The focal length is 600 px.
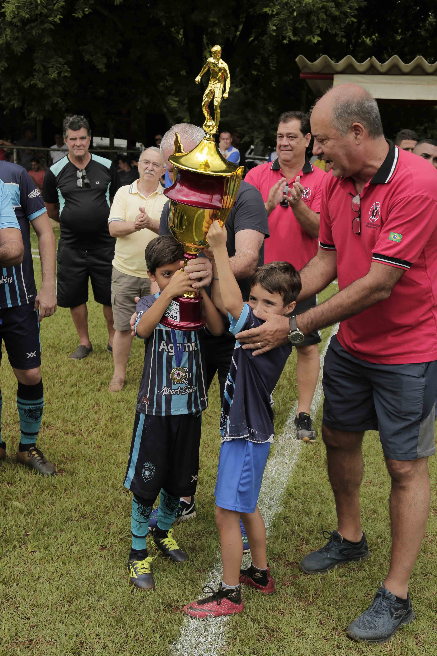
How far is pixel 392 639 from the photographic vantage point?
2721mm

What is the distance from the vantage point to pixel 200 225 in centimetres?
251

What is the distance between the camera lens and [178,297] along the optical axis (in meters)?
2.68

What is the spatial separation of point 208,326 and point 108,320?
386 centimetres

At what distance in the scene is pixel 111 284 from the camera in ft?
19.7

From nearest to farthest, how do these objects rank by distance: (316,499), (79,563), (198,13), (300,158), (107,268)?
(79,563) < (316,499) < (300,158) < (107,268) < (198,13)

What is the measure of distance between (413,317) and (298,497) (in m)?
1.71

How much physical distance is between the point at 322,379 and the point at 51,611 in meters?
1.96

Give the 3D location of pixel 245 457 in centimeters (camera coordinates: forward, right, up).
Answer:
(263, 12, -57)

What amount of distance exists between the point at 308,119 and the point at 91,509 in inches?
136

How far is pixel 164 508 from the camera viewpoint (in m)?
3.10

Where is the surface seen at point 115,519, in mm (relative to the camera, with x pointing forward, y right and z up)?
(3496, -600, -1114)

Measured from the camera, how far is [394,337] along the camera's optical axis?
2.72 metres

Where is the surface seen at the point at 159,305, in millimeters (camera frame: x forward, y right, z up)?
(2648, -261, 99)

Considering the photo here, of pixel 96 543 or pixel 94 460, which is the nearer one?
pixel 96 543

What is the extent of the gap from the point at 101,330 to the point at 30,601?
465cm

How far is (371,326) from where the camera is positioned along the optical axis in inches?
109

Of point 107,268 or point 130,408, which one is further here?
point 107,268

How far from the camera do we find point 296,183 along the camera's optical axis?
395cm

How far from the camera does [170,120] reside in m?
20.4

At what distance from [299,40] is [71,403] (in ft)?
48.4

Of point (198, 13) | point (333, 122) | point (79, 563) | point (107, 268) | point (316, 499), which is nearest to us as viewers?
point (333, 122)

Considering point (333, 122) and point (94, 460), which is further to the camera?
point (94, 460)
